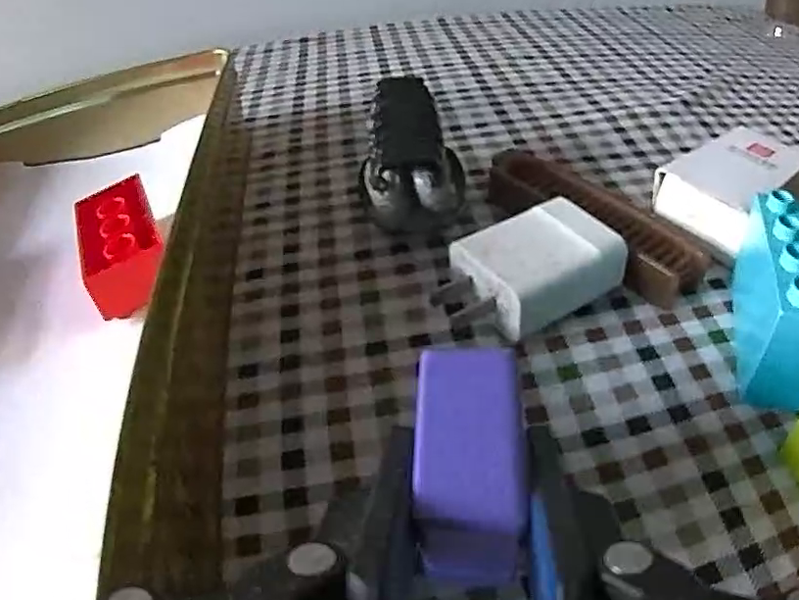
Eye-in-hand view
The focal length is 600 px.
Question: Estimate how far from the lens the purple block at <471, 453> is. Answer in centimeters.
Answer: 9.8

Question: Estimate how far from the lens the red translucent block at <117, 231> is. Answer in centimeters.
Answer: 18.4

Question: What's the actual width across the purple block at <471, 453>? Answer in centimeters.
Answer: 1.9

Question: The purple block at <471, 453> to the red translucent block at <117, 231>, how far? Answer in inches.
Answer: 6.2

